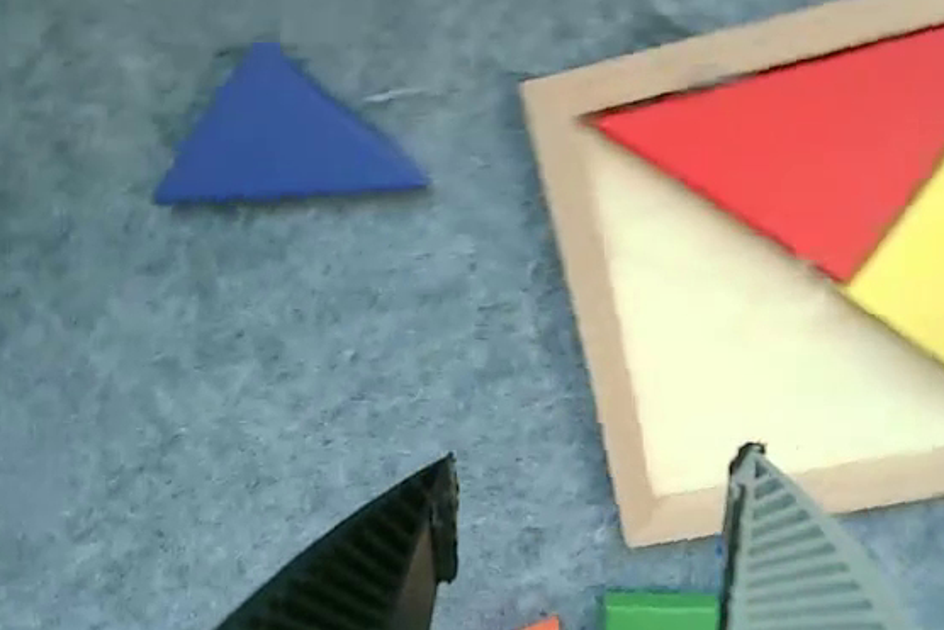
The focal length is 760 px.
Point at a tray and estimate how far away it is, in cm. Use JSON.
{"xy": [564, 248], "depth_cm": 18.0}
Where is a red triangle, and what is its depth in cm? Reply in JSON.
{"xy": [820, 140], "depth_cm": 16.8}
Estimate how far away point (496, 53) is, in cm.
17.5
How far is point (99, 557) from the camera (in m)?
0.226
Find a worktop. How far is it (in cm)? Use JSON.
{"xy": [209, 386], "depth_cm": 20.6}
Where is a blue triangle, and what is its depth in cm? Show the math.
Position in the image: (277, 133)
Edge pixels: (286, 55), (292, 198)
Span in the image = √((292 - 286)² + (198 - 55)²) = 143 px
True span ≈ 3.1 cm
Distance from the camera = focal length · true span / span in the image = 760 · 3.1 / 143 = 16.5 cm
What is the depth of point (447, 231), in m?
0.189
